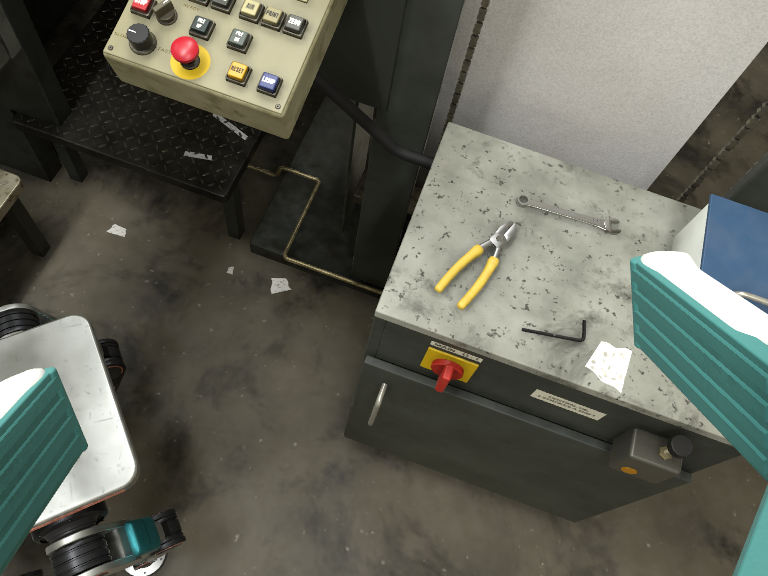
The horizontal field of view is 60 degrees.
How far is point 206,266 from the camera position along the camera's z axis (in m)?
1.774

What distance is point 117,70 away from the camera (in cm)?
91.1

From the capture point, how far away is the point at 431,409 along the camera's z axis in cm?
119.4

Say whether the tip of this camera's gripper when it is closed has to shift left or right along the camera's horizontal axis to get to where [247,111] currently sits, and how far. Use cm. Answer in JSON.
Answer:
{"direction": "left", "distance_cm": 17.1}

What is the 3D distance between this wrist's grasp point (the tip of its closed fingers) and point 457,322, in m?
0.803

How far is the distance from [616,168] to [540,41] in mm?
322

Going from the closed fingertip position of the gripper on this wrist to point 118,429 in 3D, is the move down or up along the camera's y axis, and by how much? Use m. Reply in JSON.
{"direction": "down", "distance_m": 0.199}

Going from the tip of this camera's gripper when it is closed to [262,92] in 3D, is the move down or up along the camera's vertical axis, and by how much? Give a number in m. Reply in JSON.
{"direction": "up", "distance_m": 0.268}

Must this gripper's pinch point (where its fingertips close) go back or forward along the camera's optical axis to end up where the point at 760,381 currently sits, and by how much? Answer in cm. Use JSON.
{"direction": "back", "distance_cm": 5.7}

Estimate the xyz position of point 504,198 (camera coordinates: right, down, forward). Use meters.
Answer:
(0.192, -0.143, 1.072)

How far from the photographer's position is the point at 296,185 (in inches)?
73.21

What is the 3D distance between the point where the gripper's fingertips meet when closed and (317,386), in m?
1.519

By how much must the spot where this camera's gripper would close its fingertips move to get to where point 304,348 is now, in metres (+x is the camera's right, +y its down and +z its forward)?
(-0.193, 0.137, 1.533)

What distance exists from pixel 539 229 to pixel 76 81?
120.6 cm

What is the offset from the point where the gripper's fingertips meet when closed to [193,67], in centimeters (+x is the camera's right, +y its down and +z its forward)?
(-23.8, -30.2, 69.8)

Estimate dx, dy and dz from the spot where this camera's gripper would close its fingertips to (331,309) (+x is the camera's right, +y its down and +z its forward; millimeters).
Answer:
(-129, 40, 1590)

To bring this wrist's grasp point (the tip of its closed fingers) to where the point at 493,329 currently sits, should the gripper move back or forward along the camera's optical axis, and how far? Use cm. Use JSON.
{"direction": "forward", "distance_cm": 79.6}

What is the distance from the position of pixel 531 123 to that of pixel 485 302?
0.463 meters

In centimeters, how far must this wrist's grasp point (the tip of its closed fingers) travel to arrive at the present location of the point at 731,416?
8.7

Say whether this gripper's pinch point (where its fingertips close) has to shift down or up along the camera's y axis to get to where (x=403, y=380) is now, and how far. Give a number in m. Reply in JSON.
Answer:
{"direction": "down", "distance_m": 0.137}
